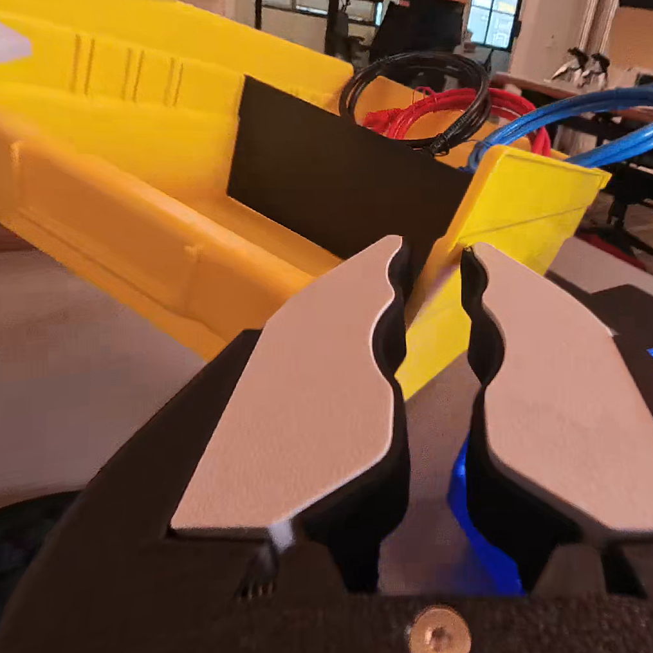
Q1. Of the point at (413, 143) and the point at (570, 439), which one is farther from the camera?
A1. The point at (413, 143) is the farther one.

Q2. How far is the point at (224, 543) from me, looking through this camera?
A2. The depth is 0.069 m.

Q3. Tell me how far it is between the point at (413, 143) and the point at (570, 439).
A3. Close to 0.234 m.

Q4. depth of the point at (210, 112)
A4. The point at (210, 112) sits about 0.295 m away.

